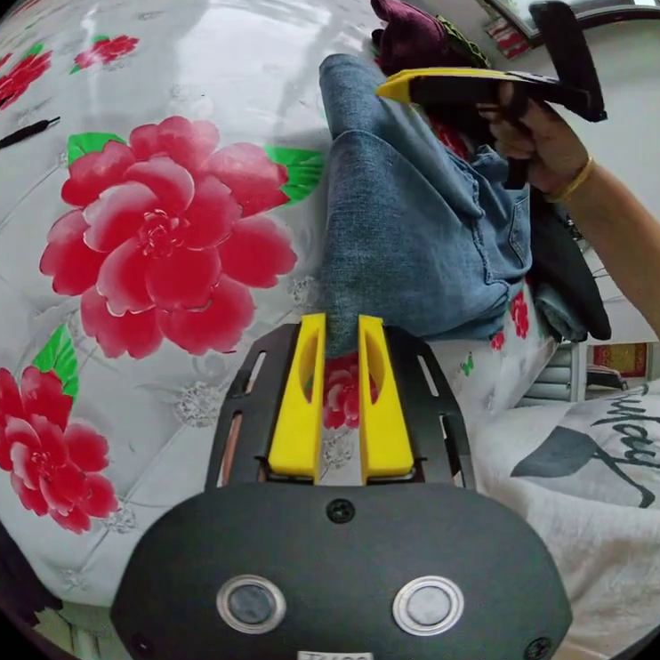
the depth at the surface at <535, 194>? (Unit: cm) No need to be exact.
52 centimetres
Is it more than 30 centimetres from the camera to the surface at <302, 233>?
no
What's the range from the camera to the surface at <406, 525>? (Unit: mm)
43 millimetres
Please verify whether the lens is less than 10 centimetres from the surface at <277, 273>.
no
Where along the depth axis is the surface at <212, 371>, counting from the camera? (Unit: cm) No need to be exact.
17 centimetres
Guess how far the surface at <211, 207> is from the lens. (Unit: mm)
177 millimetres
